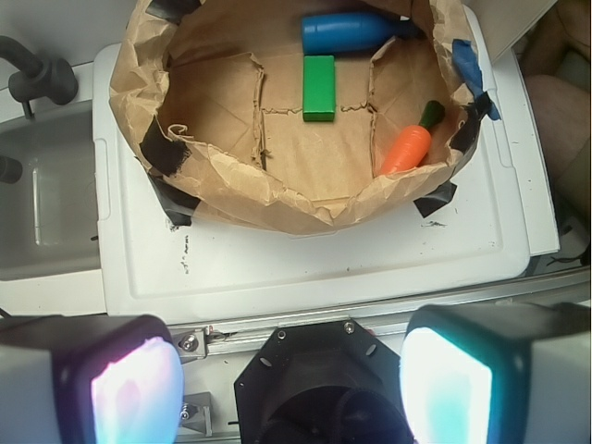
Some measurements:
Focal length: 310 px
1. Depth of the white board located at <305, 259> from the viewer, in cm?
29.2 centimeters
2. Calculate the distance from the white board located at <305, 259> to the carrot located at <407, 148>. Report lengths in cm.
13.7 centimeters
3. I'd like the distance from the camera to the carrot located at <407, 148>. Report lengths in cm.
26.9 centimeters
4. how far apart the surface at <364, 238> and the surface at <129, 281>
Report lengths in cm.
23.1 centimeters
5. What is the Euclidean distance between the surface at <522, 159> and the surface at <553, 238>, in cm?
9.0 centimeters
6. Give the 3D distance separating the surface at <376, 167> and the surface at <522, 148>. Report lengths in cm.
16.9 centimeters
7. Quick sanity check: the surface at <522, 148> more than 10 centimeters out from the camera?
Yes
